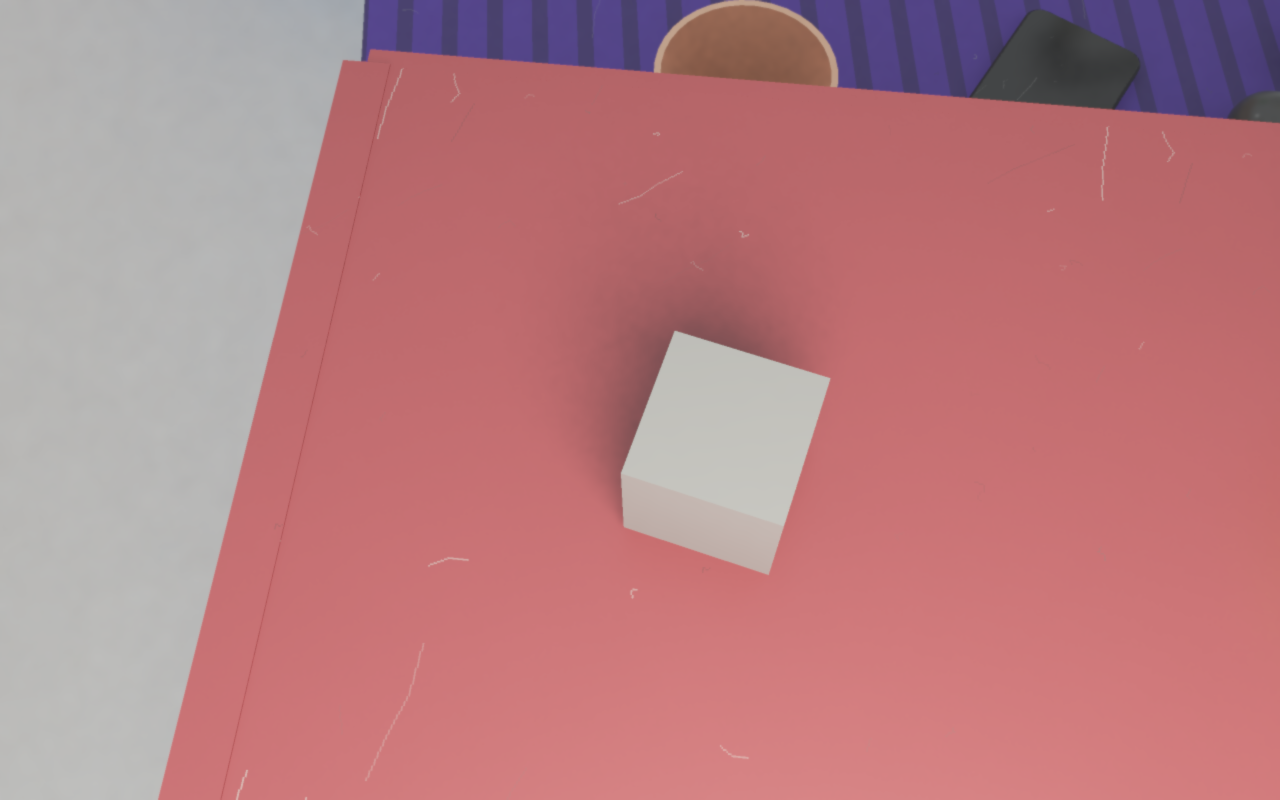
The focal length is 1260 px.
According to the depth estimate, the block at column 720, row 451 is 18.8 cm from the camera.
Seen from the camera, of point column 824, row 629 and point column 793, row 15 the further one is point column 793, row 15.
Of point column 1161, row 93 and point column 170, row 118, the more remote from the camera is point column 170, row 118.
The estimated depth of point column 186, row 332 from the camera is 160.2 cm.
